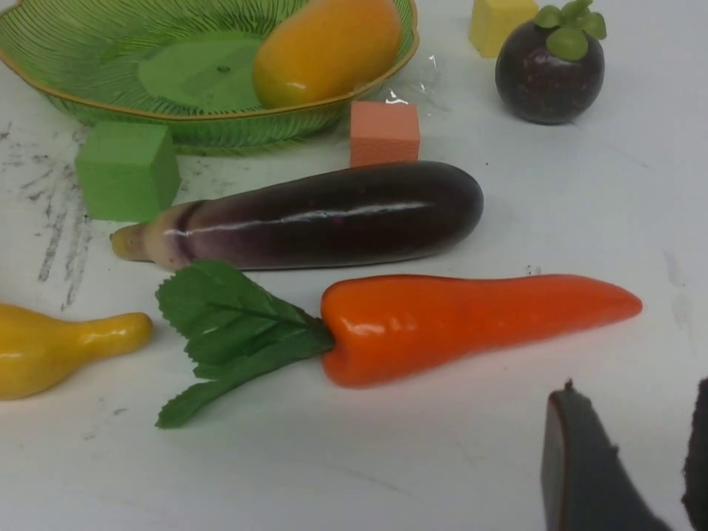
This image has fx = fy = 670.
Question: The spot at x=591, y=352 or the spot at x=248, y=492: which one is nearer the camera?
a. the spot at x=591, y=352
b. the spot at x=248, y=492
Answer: b

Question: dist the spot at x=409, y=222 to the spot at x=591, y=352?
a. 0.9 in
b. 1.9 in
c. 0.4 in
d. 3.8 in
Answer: d

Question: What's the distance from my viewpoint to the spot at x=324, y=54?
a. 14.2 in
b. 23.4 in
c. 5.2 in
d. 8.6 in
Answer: a

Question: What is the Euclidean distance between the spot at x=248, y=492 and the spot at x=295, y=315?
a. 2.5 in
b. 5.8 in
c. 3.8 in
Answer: a

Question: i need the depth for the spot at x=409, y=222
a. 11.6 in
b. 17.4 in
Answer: a

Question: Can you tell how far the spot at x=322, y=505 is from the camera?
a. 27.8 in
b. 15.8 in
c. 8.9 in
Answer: c

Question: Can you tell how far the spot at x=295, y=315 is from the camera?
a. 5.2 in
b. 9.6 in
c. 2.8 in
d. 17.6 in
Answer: b

